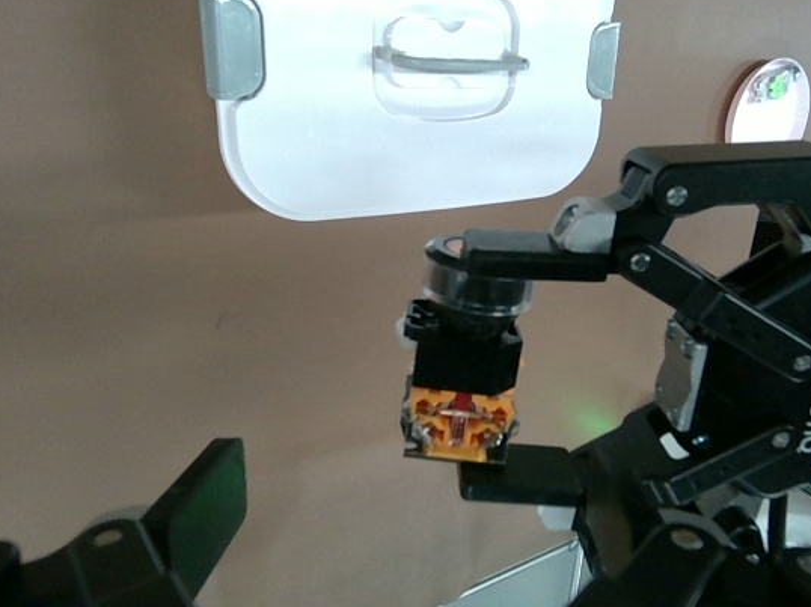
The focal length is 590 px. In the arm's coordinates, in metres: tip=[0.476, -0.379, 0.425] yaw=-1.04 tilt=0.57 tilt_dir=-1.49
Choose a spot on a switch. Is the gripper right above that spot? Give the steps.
Switch: pixel (462, 389)
Where the gripper would land: (403, 456)
Error right in the picture ≈ 0.017 m
Error up in the picture ≈ 0.020 m
Picture right, in the arm's axes = (cos(yaw), sin(yaw)) = (cos(-1.04), sin(-1.04)) = (0.506, -0.862)
Picture up, in the arm's axes = (-sin(yaw), cos(yaw)) = (0.862, 0.506)
Move = error right × picture right + error up × picture up = 0.017 × (0.506, -0.862) + 0.020 × (0.862, 0.506) = (0.026, -0.005) m
New position = tip + move = (0.476, -0.379) + (0.026, -0.005) = (0.502, -0.384) m
Length of the move = √(0.026² + (-0.005)²) = 0.026 m
Lined up (within 0.02 m)? 0.026 ≥ 0.02, so no
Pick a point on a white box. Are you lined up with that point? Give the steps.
White box: pixel (419, 161)
Where the gripper would land: (403, 456)
Error right in the picture ≈ 0.140 m
Error up in the picture ≈ 0.035 m
Picture right, in the arm's axes = (cos(yaw), sin(yaw)) = (cos(-1.04), sin(-1.04)) = (0.506, -0.862)
Picture up, in the arm's axes = (-sin(yaw), cos(yaw)) = (0.862, 0.506)
Move = error right × picture right + error up × picture up = 0.140 × (0.506, -0.862) + 0.035 × (0.862, 0.506) = (0.101, -0.103) m
New position = tip + move = (0.476, -0.379) + (0.101, -0.103) = (0.577, -0.482) m
Length of the move = √(0.101² + (-0.103)²) = 0.144 m
Lined up (within 0.02 m)? 0.144 ≥ 0.02, so no
